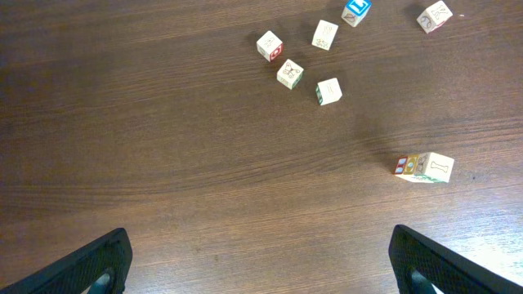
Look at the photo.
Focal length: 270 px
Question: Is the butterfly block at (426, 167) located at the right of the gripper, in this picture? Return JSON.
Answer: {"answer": true}

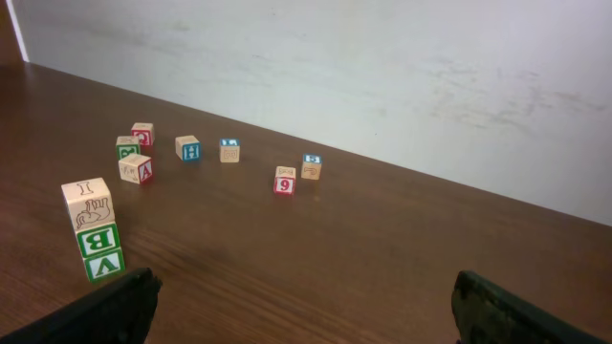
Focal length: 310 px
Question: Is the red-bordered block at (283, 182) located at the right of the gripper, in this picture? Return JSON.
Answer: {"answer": false}

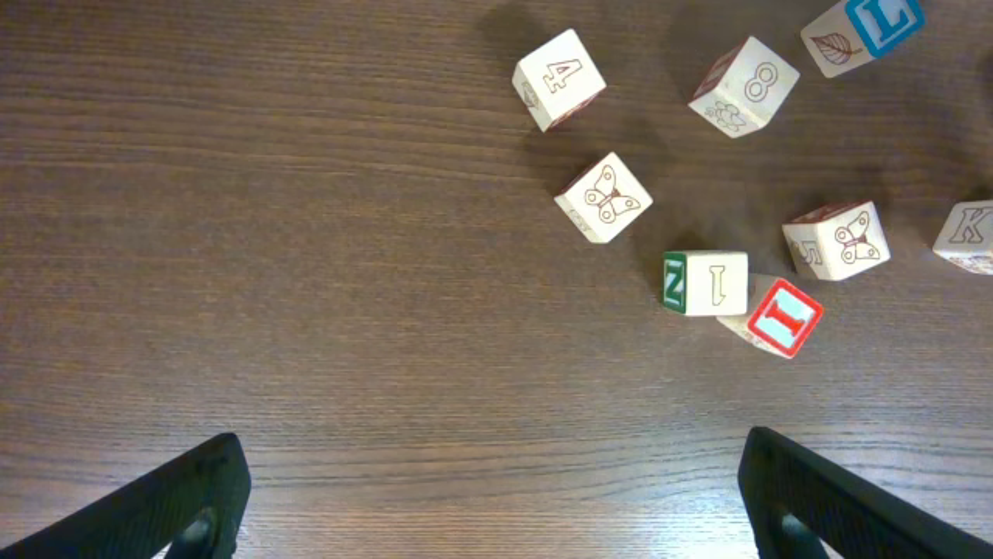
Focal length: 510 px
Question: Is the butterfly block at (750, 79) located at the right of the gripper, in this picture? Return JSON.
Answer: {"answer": true}

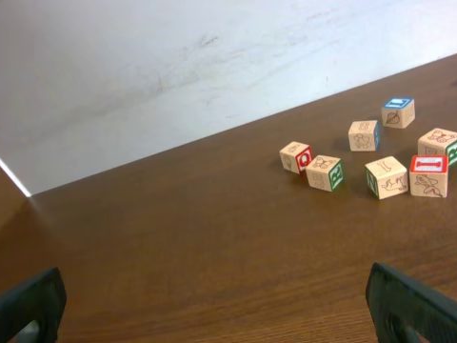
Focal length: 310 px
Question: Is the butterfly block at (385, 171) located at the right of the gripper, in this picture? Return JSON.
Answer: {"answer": true}

